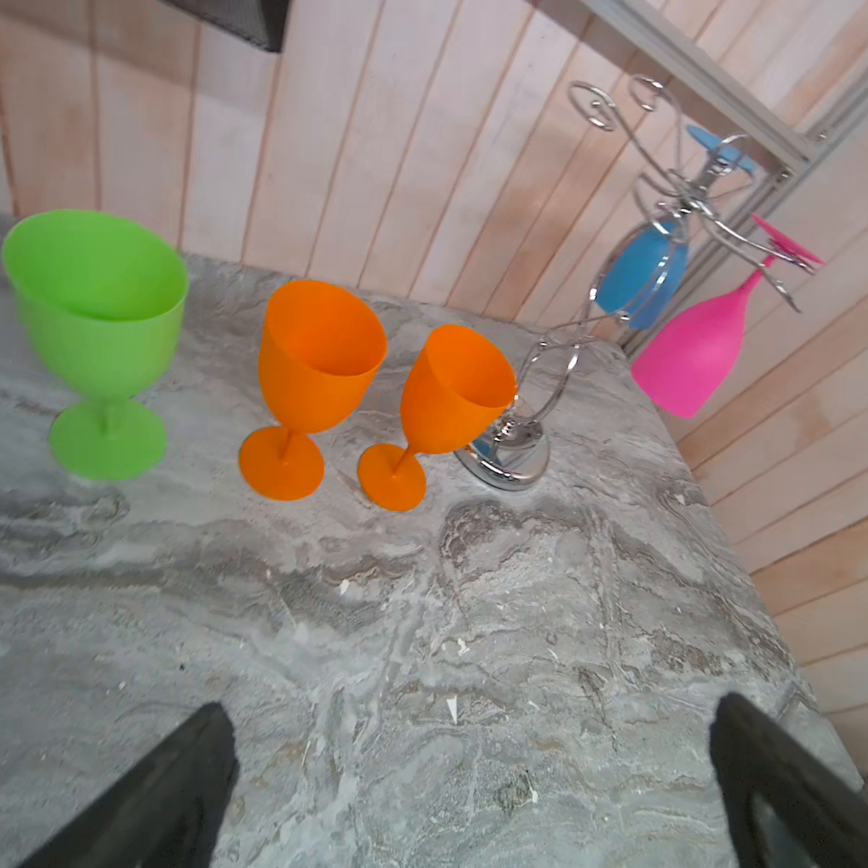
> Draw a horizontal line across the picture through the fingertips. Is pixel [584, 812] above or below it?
below
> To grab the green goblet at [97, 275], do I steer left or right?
left
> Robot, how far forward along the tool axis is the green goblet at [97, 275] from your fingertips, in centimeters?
26.3
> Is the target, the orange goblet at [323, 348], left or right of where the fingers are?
left
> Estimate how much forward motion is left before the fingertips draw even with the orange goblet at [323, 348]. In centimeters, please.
31.9
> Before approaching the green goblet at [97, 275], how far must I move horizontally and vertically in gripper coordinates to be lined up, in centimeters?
23.3 left, 4.1 up
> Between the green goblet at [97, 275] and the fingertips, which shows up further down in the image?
the fingertips
